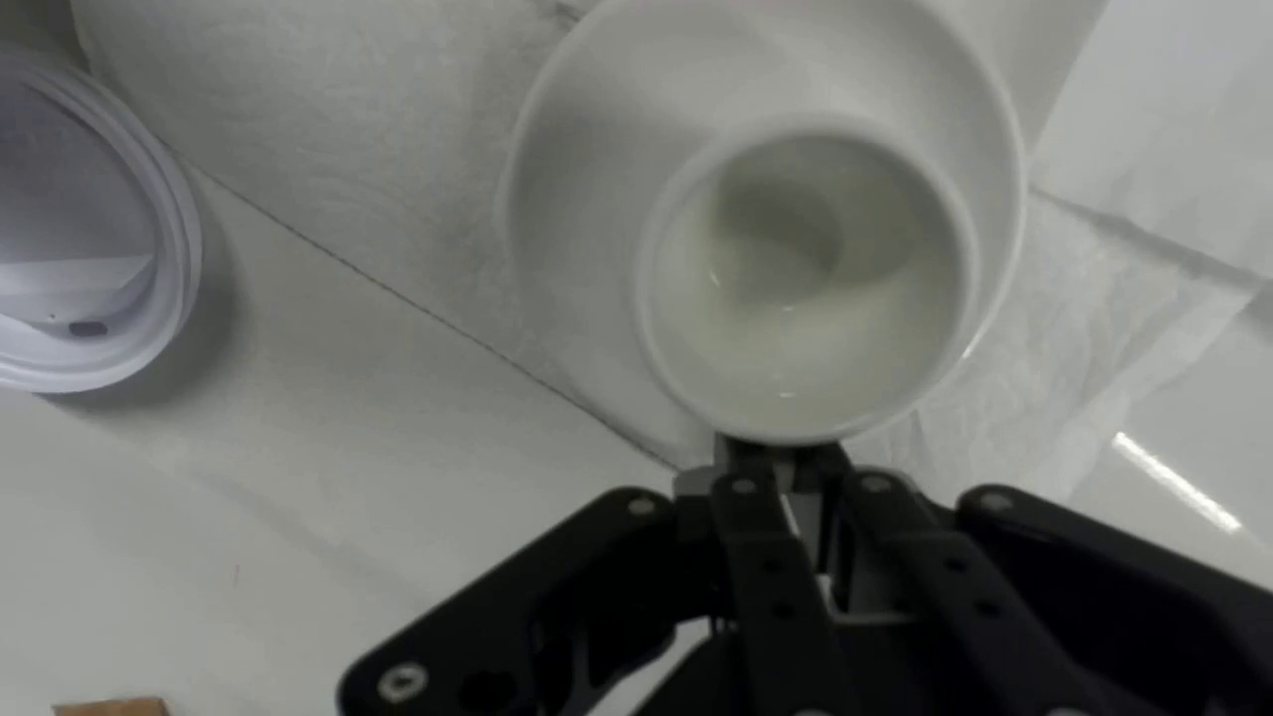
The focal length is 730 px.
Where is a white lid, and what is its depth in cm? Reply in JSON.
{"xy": [99, 217], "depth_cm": 19.8}
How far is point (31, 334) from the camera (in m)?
0.212
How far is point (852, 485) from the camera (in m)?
0.127
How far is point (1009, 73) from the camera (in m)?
0.168
